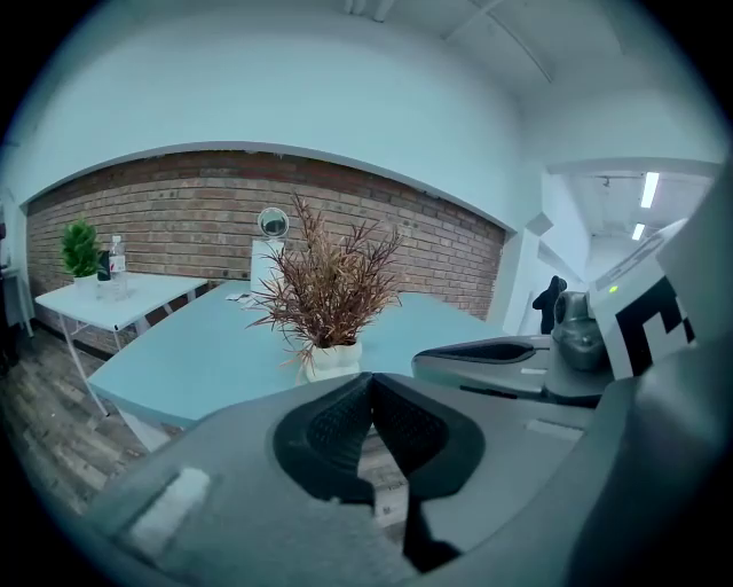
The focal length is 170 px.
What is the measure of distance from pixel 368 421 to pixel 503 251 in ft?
6.053

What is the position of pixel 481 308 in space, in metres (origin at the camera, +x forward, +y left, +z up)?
(1.440, -1.058, -0.165)

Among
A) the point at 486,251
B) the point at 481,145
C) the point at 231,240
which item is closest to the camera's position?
the point at 231,240

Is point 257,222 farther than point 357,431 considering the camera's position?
Yes

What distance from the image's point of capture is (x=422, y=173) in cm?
81.3

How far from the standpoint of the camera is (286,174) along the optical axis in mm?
721

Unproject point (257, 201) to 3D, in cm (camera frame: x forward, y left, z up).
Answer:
(70.8, 54.4, 44.3)

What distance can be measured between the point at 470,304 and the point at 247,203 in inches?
67.03

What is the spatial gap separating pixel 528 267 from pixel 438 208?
3.699 feet

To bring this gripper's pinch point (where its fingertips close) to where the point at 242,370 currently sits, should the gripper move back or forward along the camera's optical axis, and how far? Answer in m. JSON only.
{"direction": "forward", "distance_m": 0.132}

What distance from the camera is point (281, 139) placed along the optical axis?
56.7cm

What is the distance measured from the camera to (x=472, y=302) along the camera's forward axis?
4.487ft

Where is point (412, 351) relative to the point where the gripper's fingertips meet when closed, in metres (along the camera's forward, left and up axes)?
(0.291, -0.101, -0.093)

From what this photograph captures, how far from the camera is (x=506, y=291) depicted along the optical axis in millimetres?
1326

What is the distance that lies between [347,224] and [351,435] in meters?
0.926

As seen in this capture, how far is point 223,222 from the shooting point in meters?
0.676

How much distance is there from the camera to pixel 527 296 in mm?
1371

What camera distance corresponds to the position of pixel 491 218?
109.2cm

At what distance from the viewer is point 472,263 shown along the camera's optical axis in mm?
1260

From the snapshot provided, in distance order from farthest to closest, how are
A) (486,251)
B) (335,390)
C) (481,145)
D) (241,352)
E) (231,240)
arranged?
(486,251)
(481,145)
(231,240)
(241,352)
(335,390)

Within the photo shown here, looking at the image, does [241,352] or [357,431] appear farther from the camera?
[241,352]

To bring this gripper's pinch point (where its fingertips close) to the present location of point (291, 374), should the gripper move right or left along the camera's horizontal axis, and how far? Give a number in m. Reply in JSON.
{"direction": "left", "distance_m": 0.140}

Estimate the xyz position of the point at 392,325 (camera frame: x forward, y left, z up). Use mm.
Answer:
(545, -78, -108)

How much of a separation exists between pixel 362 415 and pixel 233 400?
225 mm

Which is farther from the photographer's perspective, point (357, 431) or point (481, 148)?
point (481, 148)

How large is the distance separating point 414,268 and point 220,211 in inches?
44.86

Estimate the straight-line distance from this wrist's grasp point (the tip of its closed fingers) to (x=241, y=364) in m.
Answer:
0.289
